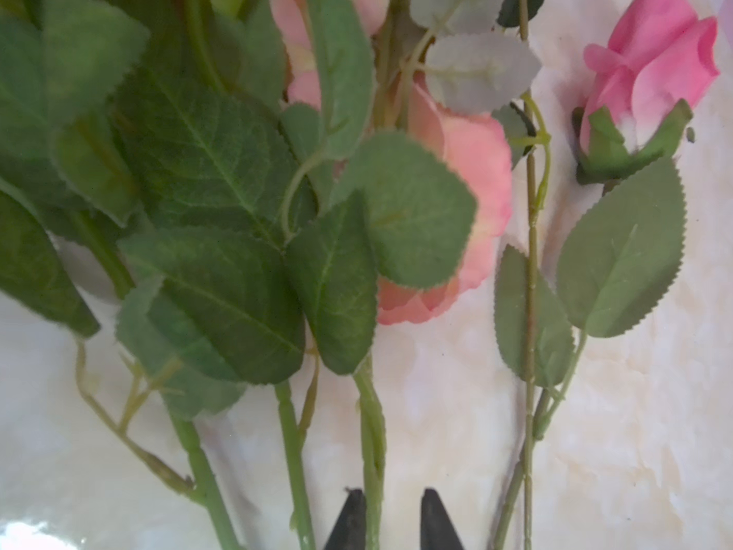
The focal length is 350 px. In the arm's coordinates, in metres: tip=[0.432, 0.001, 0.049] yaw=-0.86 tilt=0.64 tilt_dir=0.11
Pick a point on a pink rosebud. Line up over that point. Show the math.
Pink rosebud: pixel (654, 67)
Going straight down, the gripper lands at: (354, 458)
Error right in the image ≈ 0.109 m
Error up in the image ≈ 0.141 m
Image right, in the arm's axes = (cos(yaw), sin(yaw)) = (cos(-0.86), sin(-0.86)) = (0.652, -0.758)
Image up, in the arm's axes = (-sin(yaw), cos(yaw)) = (0.758, 0.652)
Move = error right * image right + error up * image up = 0.109 * (0.652, -0.758) + 0.141 * (0.758, 0.652) = (0.178, 0.009) m
Target = tip + move = (0.432, 0.001) + (0.178, 0.009) = (0.610, 0.010) m
Length of the move = sqrt(0.178^2 + 0.009^2) = 0.178 m
Lined up before moving (within 0.02 m)? 0.178 >= 0.02, so no
